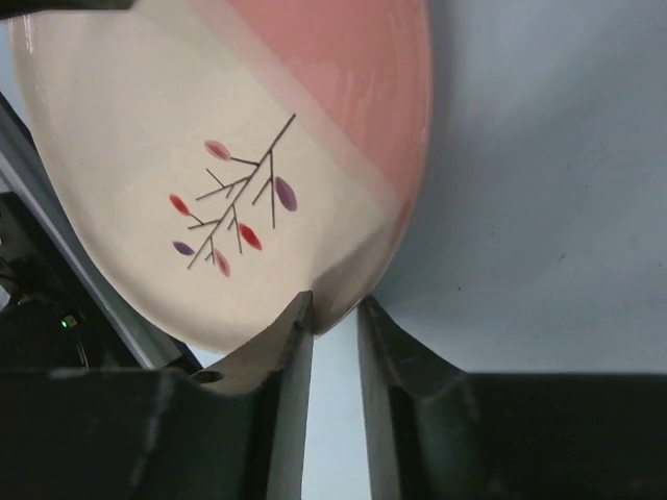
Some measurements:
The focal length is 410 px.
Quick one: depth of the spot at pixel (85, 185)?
206 millimeters
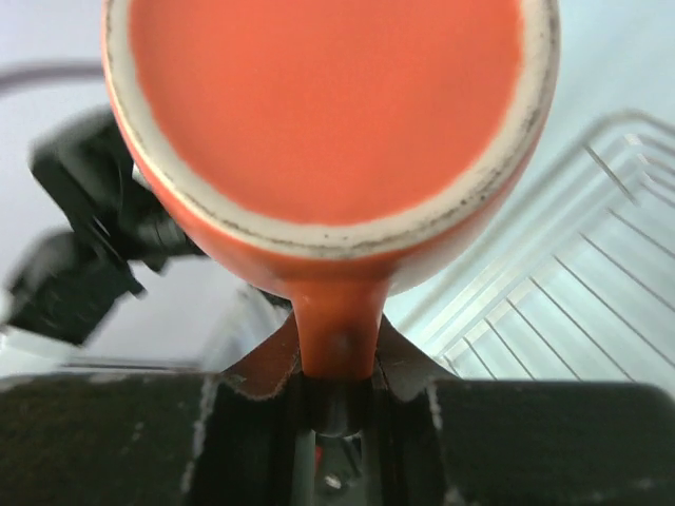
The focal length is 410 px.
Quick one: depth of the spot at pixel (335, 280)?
69 millimeters
